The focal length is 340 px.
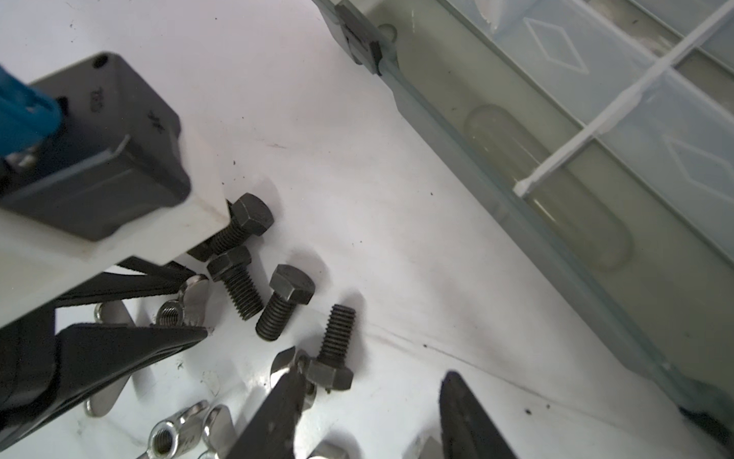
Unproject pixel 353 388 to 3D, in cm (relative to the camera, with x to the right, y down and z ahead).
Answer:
(-0.6, 7.2, 17.7)

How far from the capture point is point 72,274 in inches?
3.75

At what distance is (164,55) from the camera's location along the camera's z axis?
241mm

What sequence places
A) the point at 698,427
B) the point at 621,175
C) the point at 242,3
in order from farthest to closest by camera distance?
1. the point at 242,3
2. the point at 621,175
3. the point at 698,427

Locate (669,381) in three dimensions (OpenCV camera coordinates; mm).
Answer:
(94, 44, 112)

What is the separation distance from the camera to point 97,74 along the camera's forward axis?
8.5 centimetres

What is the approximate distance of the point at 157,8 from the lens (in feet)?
0.820

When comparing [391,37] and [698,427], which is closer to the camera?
[698,427]

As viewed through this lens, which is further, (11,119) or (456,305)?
(456,305)

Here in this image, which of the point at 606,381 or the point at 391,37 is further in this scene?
the point at 391,37

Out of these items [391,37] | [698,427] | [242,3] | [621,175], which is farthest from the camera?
[242,3]

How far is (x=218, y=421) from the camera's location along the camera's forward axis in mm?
171

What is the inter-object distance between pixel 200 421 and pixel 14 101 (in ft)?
0.515

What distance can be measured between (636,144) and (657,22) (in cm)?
7.3

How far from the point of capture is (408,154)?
18.9 cm

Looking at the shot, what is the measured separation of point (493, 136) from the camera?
0.177 meters

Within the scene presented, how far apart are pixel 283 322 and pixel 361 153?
0.095 m

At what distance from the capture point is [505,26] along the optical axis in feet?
0.537

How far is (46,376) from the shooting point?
11.5cm

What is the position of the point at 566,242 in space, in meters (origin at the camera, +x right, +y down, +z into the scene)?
(0.094, 0.005, 0.163)

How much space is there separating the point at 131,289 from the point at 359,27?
6.66 inches

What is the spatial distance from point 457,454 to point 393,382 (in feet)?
0.302

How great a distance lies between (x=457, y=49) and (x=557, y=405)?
174 mm
